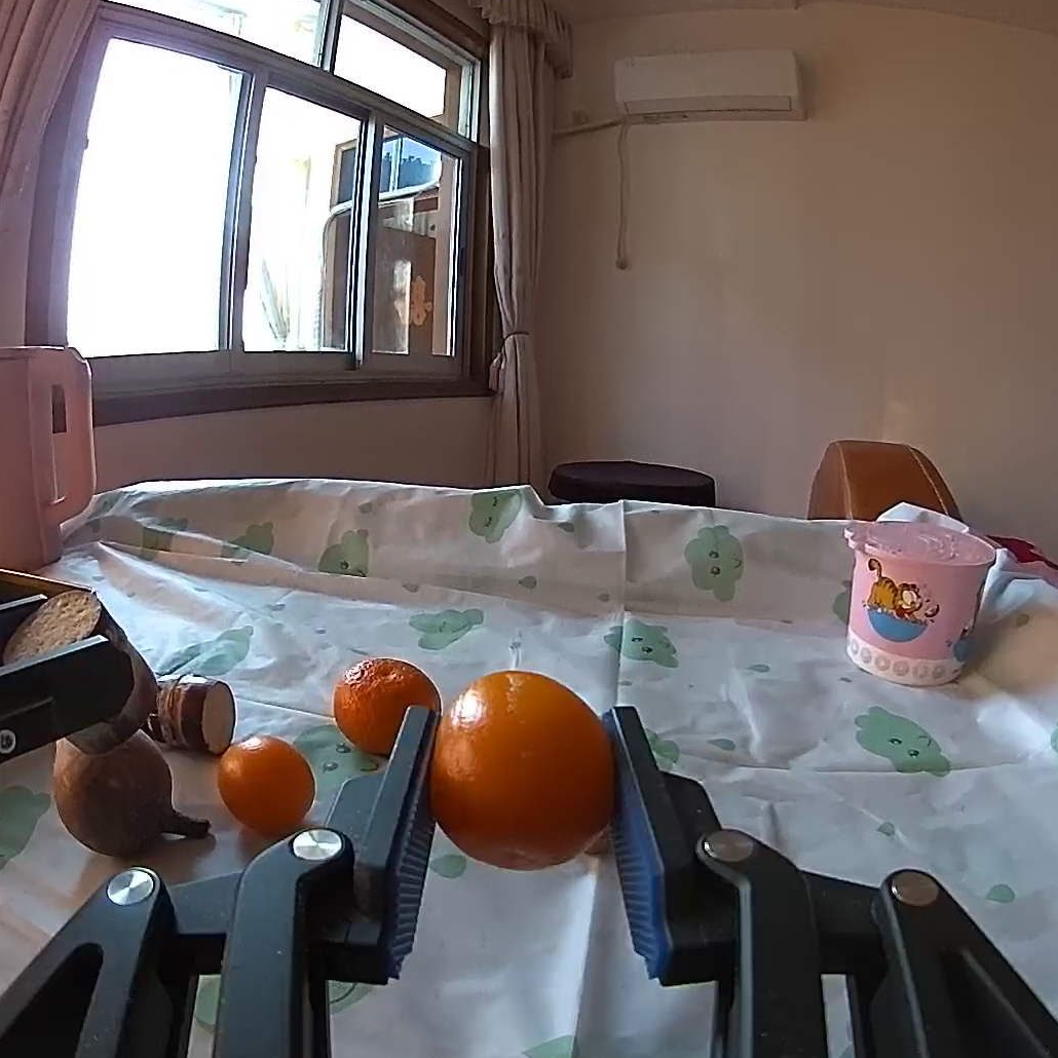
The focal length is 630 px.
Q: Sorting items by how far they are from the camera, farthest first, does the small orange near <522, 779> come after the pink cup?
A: Yes.
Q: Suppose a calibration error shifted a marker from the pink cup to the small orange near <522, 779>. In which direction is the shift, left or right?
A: Left.
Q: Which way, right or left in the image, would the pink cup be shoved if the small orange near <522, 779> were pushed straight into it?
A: Right.
